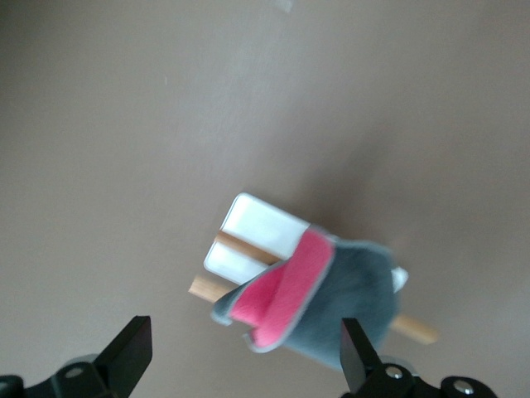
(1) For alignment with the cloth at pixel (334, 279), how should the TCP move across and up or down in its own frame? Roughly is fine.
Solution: right: 7 centimeters, down: 2 centimeters
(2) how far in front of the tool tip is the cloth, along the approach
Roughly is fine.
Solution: roughly 13 centimeters
